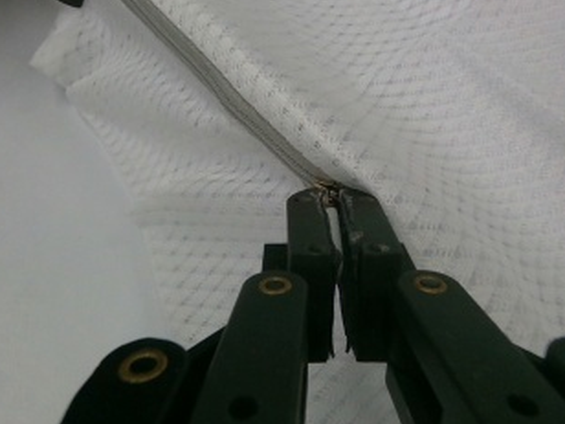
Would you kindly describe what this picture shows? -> A dark gripper with brass-coloured rings at its joints reaches over white, textured mesh fabric with a grey strip running across it, all on a pale surface.
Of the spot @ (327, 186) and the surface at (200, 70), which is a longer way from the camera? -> the surface at (200, 70)
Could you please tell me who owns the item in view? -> I'm sorry, but I can't tell who owns it from the photo.
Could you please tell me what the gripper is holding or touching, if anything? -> The gripper's fingertips appear to be pinching a small piece at the end of the grey strip on the white fabric.
